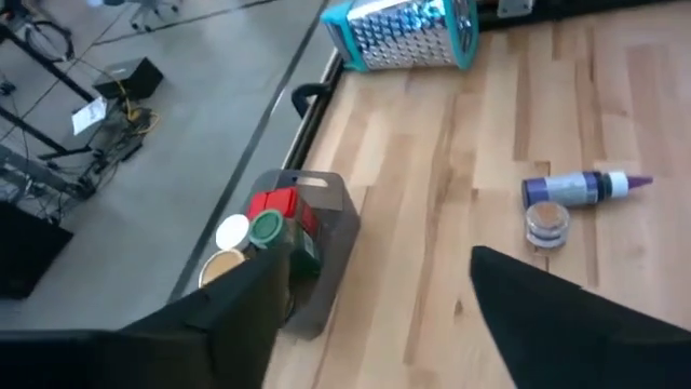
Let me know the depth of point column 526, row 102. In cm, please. 49 centimeters
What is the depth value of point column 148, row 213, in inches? 83 inches
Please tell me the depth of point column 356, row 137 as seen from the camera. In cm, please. 57 centimeters
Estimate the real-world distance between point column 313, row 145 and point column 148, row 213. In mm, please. 1915 millimeters
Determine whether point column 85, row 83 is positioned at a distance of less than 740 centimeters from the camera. Yes
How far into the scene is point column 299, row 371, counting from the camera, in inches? 16 inches
